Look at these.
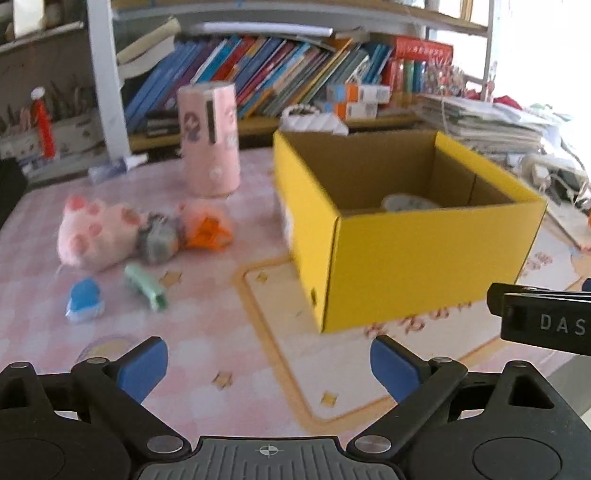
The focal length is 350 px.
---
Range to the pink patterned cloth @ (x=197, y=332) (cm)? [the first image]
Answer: Maybe 30.3 cm.
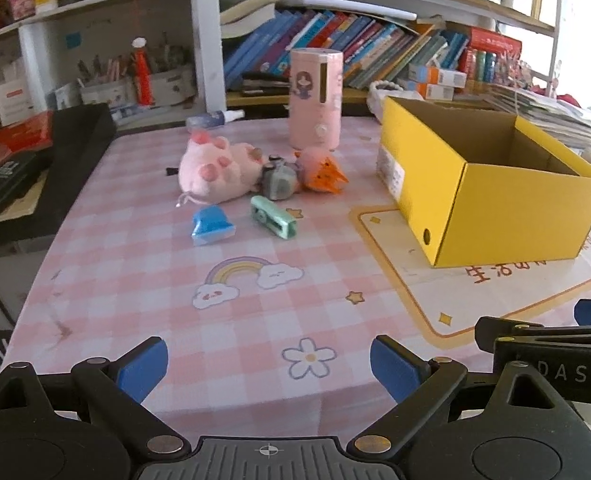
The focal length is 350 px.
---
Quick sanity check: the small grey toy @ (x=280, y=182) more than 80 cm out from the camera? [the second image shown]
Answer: no
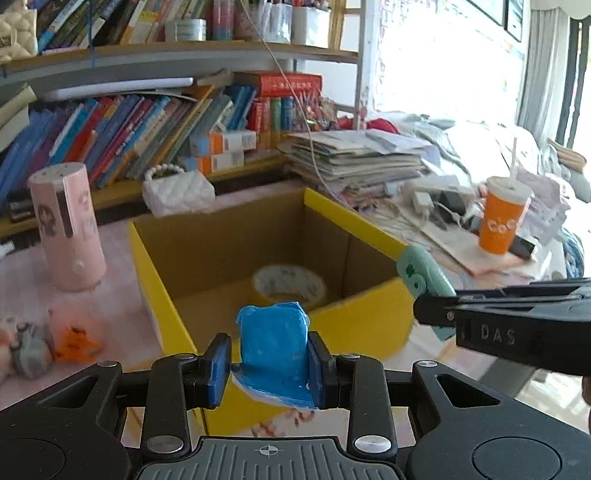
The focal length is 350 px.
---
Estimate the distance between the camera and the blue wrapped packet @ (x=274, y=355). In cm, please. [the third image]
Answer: Its depth is about 12.9 cm.
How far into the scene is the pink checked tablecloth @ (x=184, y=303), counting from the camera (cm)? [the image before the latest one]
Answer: Depth: 29.8 cm.
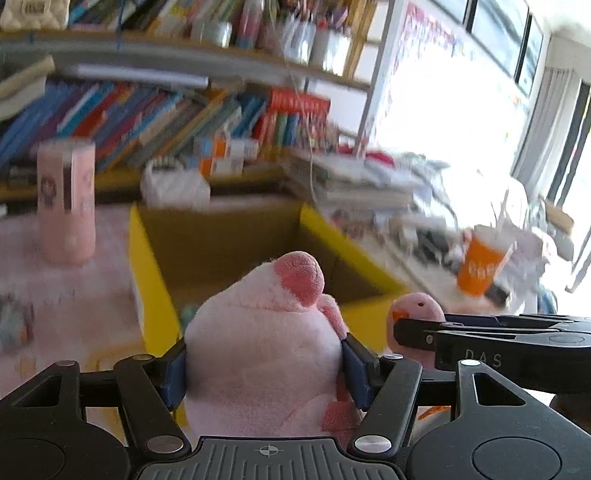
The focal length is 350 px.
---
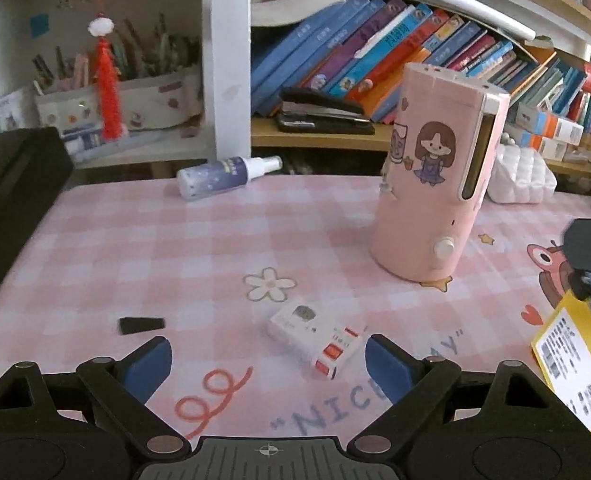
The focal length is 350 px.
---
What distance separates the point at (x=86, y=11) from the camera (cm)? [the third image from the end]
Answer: Roughly 46.7 cm from the viewpoint.
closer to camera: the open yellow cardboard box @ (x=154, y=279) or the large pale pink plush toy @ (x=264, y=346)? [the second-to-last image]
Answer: The large pale pink plush toy is nearer the lens.
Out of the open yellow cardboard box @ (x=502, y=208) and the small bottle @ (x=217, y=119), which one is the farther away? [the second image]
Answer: It would be the small bottle.
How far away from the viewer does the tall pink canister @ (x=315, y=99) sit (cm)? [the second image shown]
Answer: Roughly 50.8 cm.
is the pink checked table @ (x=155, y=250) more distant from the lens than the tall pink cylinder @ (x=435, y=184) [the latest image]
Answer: yes
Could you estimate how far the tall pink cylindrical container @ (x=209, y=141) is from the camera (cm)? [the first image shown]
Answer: It's roughly 46.7 cm from the lens.
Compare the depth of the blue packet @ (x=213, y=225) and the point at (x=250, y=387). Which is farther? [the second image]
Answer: The blue packet @ (x=213, y=225), by depth.
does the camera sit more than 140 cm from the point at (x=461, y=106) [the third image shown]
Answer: yes
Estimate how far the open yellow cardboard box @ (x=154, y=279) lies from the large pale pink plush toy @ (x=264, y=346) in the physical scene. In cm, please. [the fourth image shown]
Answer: I get 19.7 cm.
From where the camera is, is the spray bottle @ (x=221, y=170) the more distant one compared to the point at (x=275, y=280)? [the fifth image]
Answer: yes
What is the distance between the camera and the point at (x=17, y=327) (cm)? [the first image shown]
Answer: Approximately 28.1 cm.
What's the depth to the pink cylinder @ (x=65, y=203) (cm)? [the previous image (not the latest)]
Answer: Around 37.8 cm.
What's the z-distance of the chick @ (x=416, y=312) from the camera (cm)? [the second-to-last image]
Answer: I'd estimate 22.7 cm.
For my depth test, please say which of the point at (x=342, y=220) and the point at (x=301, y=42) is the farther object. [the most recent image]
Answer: It's the point at (x=301, y=42).
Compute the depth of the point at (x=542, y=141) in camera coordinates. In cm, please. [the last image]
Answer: About 47.7 cm.
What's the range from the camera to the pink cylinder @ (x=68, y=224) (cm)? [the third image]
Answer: Maybe 37.6 cm.
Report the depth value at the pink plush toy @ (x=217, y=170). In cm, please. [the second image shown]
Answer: The depth is 38.3 cm.
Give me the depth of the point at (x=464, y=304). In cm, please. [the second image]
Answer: The depth is 30.5 cm.
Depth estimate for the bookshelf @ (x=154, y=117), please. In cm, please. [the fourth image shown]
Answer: Maybe 67.7 cm.
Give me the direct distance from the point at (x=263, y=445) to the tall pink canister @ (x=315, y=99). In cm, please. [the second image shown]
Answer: That's roughly 51.6 cm.
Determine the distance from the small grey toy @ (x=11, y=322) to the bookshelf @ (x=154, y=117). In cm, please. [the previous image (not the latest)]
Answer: About 53.7 cm, straight-line.
